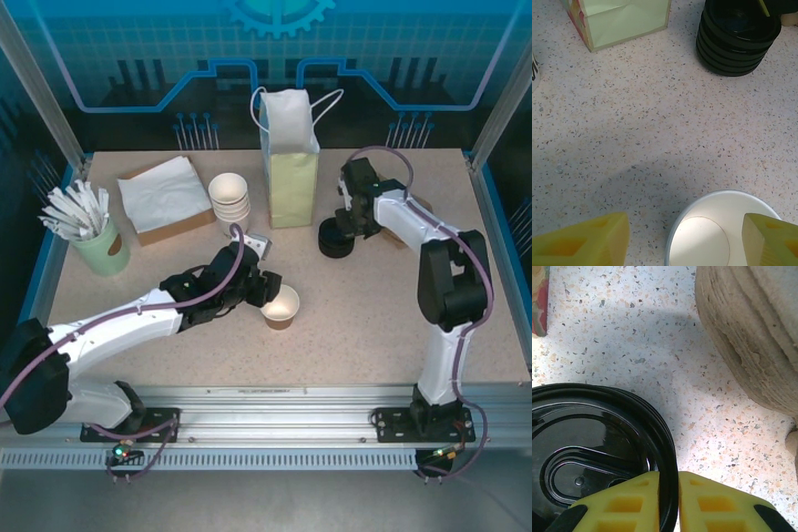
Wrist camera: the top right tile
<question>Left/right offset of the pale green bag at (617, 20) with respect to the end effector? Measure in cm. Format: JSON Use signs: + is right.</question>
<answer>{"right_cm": -7.9}</answer>
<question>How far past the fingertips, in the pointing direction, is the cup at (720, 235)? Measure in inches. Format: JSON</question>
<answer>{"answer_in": 3.8}</answer>
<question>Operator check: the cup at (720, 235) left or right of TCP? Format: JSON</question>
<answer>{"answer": "right"}</answer>
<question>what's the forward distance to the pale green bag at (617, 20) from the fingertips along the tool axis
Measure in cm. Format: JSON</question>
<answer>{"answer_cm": 22.4}</answer>
